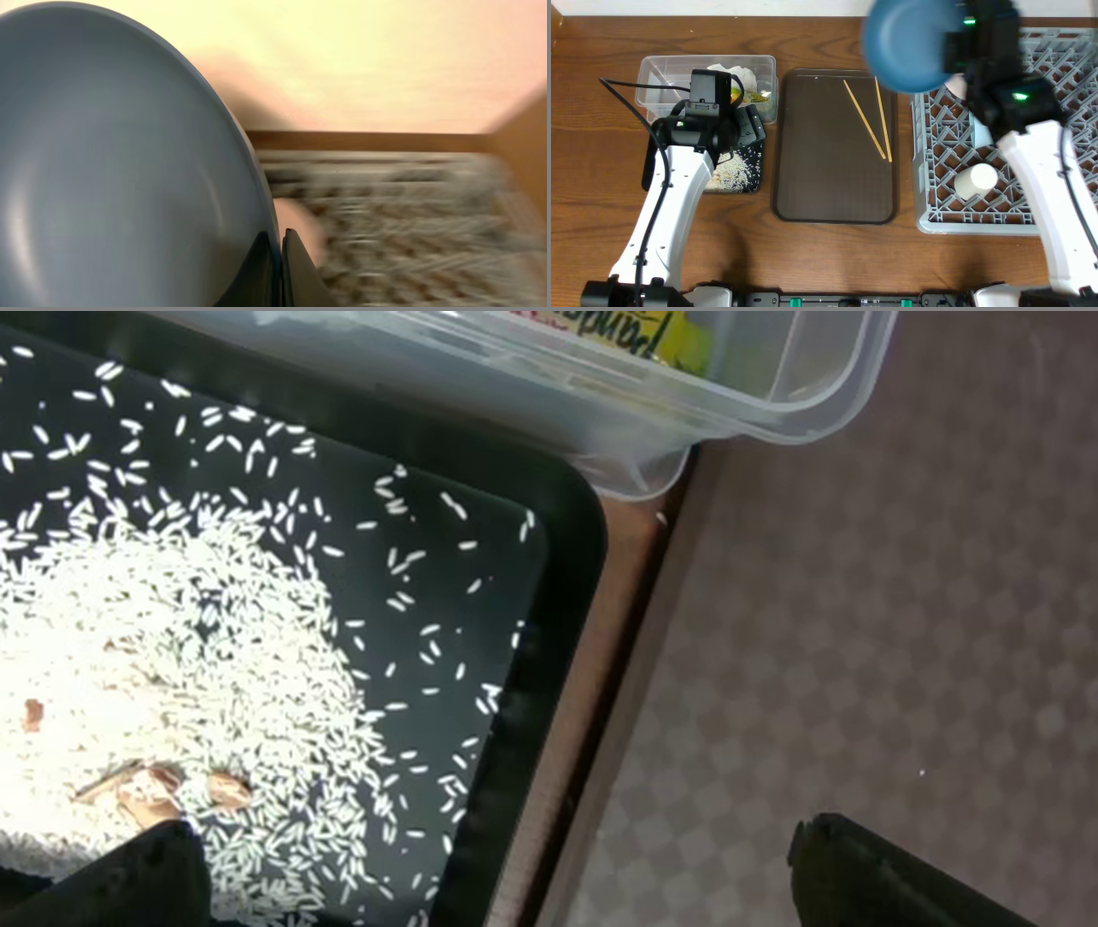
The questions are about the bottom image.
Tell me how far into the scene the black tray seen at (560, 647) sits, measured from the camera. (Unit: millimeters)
240
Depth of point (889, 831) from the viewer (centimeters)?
28.3
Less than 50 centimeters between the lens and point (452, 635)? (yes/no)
Yes
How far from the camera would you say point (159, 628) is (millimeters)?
225
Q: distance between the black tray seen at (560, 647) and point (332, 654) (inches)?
3.0
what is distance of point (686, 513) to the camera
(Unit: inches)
10.3
